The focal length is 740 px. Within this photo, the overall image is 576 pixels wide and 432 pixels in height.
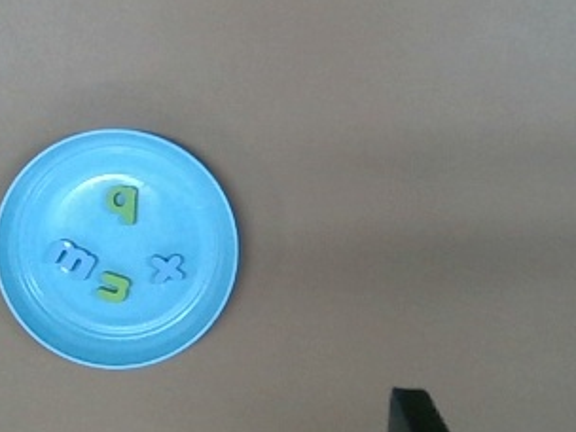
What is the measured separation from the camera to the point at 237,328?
2.103 ft

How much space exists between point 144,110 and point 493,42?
298mm

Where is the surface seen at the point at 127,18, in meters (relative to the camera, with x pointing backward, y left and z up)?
(-0.584, 0.132, 0.163)

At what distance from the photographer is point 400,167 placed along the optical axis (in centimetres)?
63.4

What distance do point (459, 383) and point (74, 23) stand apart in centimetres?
45.3

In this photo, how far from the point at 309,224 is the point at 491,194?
0.16 m

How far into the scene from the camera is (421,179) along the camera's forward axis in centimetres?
63.8

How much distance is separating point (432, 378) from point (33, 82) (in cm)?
42.7

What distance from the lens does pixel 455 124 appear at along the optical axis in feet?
2.08

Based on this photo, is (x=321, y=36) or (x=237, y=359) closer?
(x=321, y=36)

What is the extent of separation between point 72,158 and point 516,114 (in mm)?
374

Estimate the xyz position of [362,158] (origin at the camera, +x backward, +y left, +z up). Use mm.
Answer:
(-628, -62, 50)

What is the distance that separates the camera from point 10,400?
628mm

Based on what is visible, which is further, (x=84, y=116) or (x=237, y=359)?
(x=237, y=359)

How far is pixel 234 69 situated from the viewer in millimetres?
602

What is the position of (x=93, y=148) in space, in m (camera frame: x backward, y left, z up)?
(-0.587, 0.159, 0.055)

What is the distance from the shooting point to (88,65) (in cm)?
58.7

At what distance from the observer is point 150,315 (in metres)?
0.62

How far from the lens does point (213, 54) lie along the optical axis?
1.960ft

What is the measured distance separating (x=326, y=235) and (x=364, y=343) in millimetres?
101

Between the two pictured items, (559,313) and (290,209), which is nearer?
(290,209)
